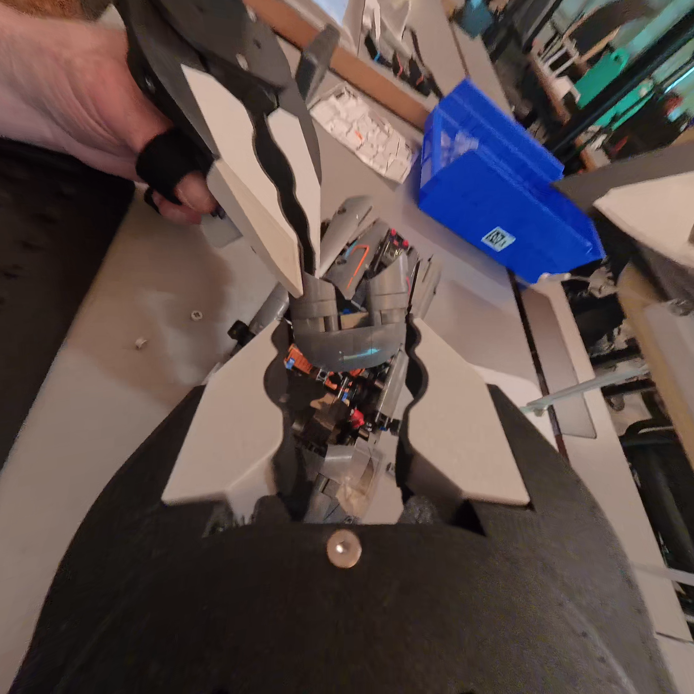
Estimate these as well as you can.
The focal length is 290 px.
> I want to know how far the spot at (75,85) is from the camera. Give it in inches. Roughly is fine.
5 in.
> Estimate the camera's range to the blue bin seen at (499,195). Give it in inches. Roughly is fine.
15 in.
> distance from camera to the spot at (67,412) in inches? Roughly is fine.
6 in.
